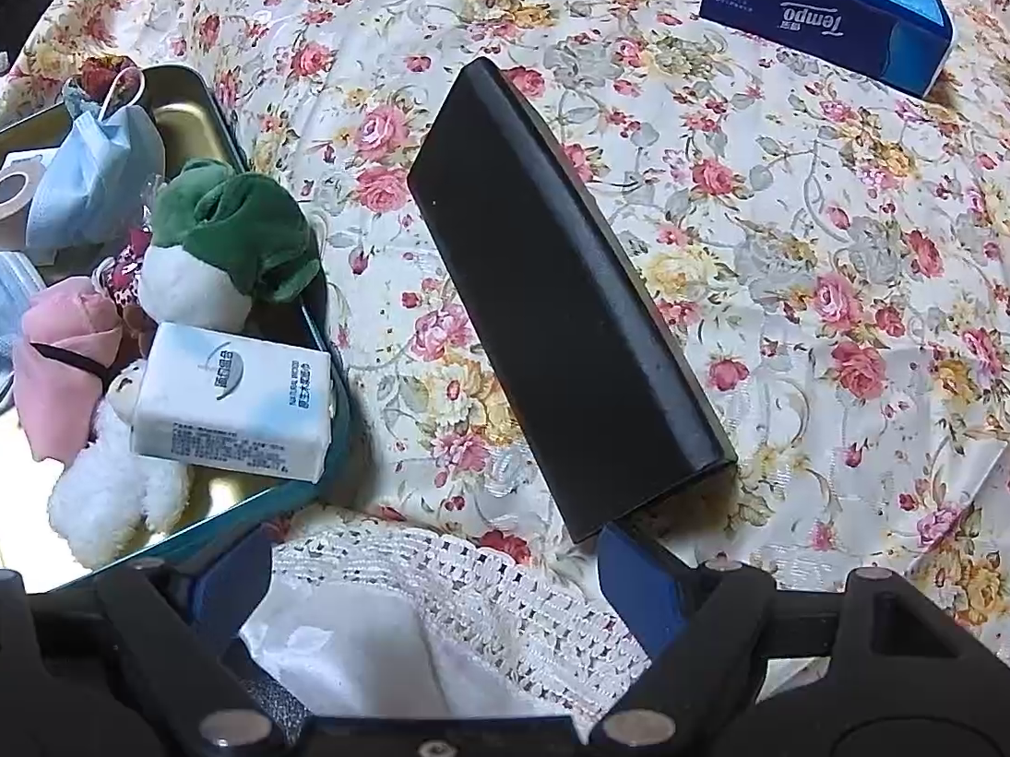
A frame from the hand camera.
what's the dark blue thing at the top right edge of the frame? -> It's a Tempo tissue package, seen upside down.
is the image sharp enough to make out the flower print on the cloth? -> Yes, the flower print is clear enough to make out.
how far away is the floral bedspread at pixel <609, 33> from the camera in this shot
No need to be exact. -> 33 centimeters.
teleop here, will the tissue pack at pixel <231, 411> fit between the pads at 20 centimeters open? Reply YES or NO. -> YES.
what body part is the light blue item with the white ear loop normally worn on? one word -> Face
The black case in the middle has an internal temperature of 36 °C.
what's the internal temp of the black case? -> 36 °C
